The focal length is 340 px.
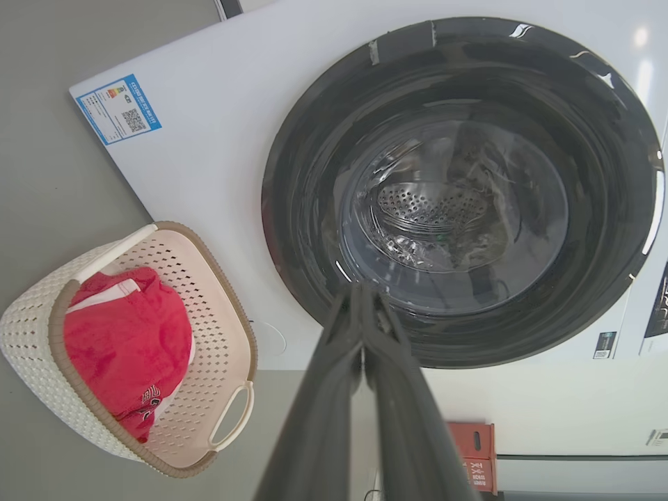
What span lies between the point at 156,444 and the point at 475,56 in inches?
28.03

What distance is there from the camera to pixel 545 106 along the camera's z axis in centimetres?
39.1

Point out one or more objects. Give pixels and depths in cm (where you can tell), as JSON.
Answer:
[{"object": "small red crate", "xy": [474, 452]}, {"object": "laundry basket", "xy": [213, 334], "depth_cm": 63.3}]

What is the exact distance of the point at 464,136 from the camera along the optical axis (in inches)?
17.52

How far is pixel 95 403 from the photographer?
41.7 cm

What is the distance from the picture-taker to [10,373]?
17.22 inches

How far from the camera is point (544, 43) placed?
0.355 m

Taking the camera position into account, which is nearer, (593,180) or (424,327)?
(593,180)

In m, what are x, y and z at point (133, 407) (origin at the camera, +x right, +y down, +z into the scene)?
(-0.294, 0.231, 0.511)

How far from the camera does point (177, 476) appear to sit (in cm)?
48.2

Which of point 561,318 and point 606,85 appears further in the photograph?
point 561,318

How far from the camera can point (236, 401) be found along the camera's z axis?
0.626 metres

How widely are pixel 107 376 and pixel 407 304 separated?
18.38 inches

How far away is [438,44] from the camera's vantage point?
1.242 feet

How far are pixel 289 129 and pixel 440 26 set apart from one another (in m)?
0.221

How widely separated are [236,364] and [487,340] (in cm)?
45.3

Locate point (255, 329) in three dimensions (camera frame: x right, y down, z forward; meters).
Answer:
(-0.167, 0.168, 0.738)
